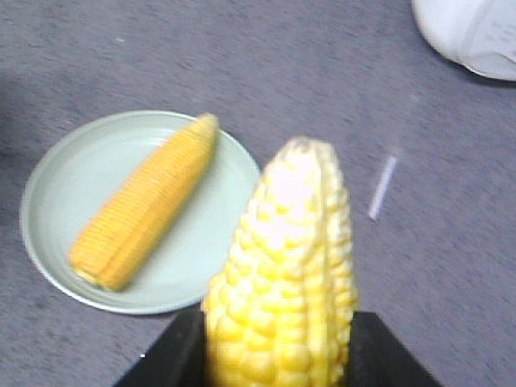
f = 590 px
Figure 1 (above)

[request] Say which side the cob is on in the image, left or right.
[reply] left
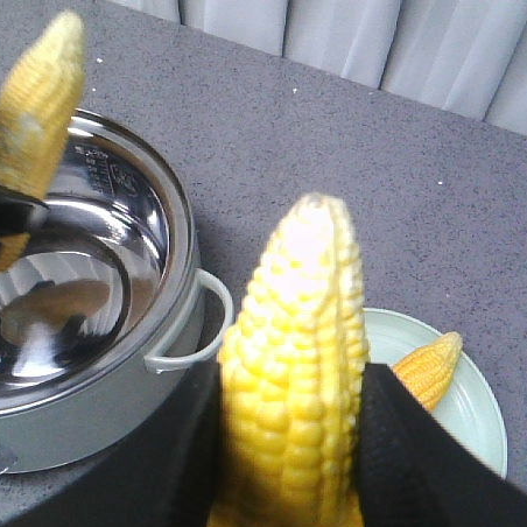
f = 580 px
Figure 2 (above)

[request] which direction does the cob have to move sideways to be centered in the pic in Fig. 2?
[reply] right
